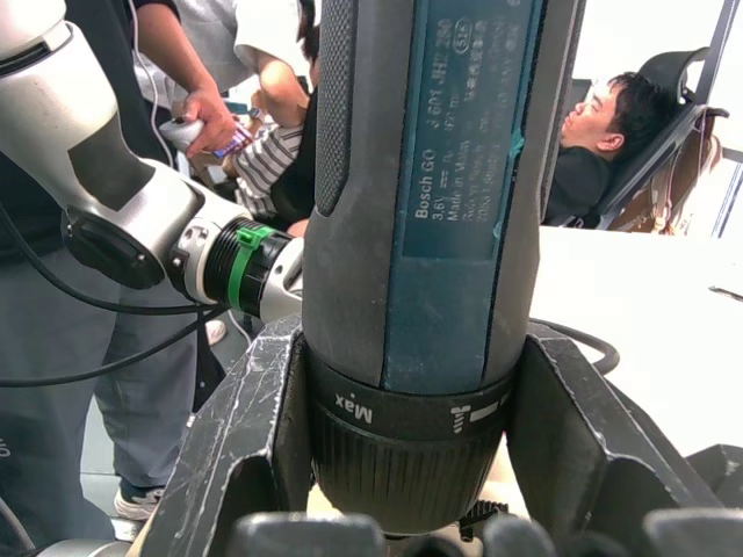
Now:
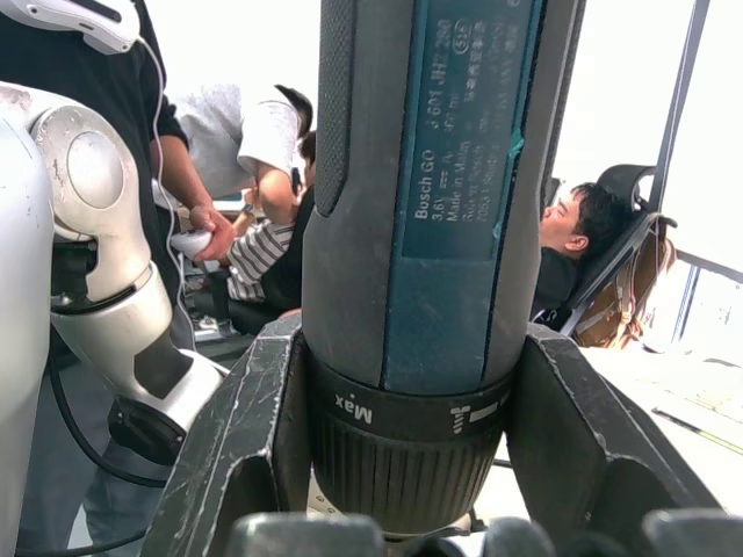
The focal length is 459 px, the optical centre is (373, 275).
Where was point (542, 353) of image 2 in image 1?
on the gripper
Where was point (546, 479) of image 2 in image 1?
on the gripper
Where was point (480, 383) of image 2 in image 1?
on the gripper
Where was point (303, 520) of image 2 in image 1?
on the gripper
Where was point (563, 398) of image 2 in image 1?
on the gripper
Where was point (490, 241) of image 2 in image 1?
on the gripper
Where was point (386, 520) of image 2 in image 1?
on the gripper
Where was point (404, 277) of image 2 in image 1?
moved
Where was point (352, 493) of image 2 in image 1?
on the gripper
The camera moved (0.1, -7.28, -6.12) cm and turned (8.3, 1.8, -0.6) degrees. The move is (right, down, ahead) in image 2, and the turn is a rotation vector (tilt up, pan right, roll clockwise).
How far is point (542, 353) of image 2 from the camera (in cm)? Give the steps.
Match in image 1: it moves with the camera, so can't triangulate
Estimated depth ≈ 7.3 cm
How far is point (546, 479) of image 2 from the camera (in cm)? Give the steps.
Match in image 1: it moves with the camera, so can't triangulate
Estimated depth ≈ 7.0 cm
